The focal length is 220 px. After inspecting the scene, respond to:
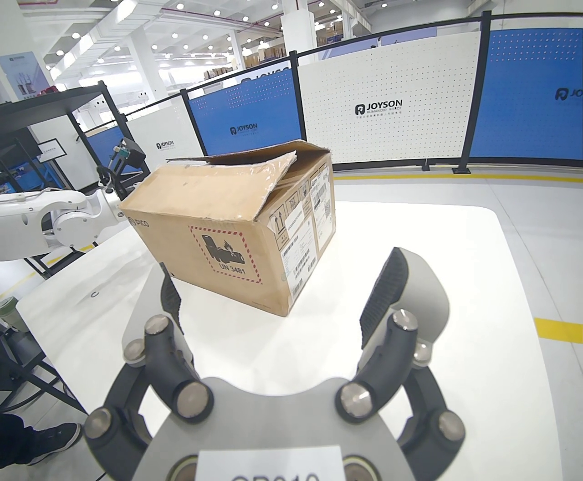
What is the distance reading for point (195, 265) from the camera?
0.36 metres

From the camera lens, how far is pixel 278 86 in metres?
2.20

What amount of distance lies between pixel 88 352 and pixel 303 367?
35.8 centimetres

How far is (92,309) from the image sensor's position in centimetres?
44.0

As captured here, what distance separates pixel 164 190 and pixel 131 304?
24.5 cm

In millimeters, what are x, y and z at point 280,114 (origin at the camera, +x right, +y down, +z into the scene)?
(-39, -1389, 2364)

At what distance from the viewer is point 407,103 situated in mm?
1918

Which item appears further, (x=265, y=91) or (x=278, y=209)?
(x=265, y=91)

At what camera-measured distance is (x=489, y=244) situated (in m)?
0.36

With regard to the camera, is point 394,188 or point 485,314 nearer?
point 485,314

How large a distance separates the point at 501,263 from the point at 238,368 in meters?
0.42

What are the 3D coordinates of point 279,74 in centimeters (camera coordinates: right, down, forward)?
(-4.7, -168.7, 212.9)

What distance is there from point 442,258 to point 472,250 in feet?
0.19

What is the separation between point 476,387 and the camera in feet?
0.70

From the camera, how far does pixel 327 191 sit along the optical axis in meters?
0.40

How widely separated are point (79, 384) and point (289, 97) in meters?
2.59

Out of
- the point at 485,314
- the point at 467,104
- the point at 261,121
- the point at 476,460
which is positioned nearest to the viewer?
the point at 476,460

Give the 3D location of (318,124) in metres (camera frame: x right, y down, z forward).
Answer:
(0.361, -1.247, 2.306)

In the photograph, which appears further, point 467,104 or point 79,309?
point 467,104

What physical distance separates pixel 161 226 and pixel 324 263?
0.908 feet

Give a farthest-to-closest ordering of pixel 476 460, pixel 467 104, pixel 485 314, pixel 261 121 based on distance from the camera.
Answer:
pixel 261 121 → pixel 467 104 → pixel 485 314 → pixel 476 460

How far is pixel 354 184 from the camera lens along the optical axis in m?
2.21

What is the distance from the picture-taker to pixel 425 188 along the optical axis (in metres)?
1.88
